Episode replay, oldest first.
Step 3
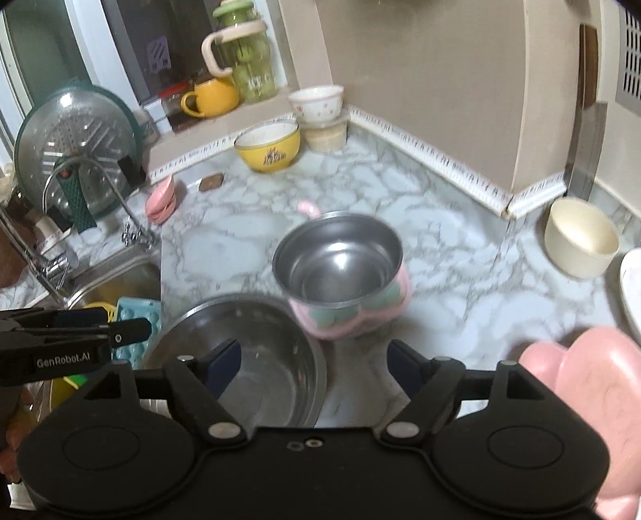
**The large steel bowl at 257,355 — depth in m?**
~0.301 meters.

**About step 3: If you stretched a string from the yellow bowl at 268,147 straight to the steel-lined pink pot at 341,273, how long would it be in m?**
~0.308 meters.

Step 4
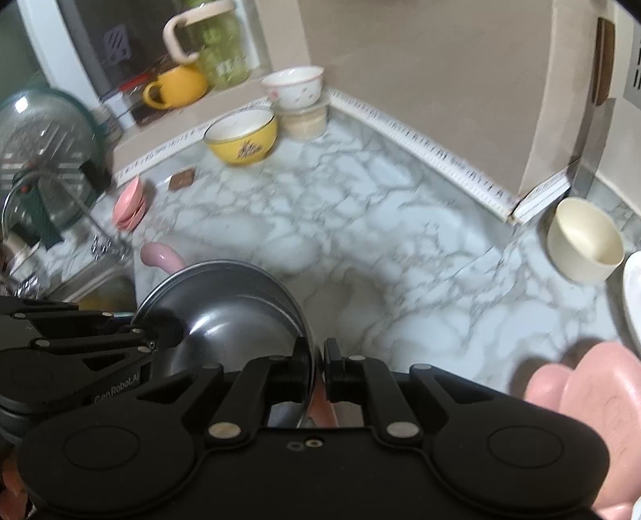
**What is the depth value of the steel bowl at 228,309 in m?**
~0.178 meters.

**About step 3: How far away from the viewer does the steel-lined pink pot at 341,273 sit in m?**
~0.332 meters.

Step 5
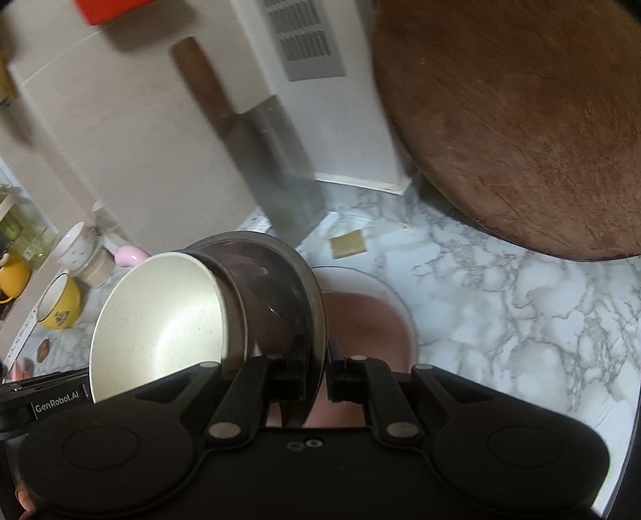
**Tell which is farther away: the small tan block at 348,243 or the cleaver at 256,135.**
The small tan block.

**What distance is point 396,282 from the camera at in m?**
~0.341 meters.

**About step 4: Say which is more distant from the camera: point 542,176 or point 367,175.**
Point 367,175.

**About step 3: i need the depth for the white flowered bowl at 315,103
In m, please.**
~0.514 meters.

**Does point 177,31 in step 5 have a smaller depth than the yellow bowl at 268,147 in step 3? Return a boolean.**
True

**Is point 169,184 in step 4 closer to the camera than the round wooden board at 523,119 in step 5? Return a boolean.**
False

